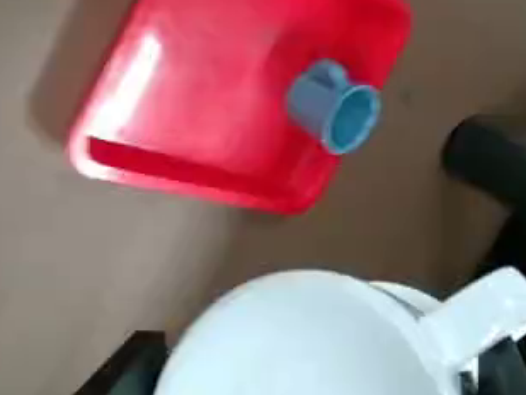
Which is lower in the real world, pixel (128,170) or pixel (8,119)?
pixel (8,119)
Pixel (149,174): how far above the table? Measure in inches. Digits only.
1.1
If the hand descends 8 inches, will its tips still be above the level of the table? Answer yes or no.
Yes.
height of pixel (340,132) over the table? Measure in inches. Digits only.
2.4
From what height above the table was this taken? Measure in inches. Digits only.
17.3
